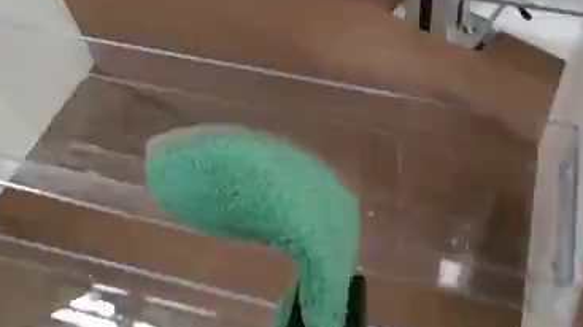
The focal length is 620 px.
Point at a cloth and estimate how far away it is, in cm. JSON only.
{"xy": [270, 211], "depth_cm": 14.2}
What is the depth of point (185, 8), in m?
0.510
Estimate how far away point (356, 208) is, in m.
0.146
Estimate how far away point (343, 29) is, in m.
0.486
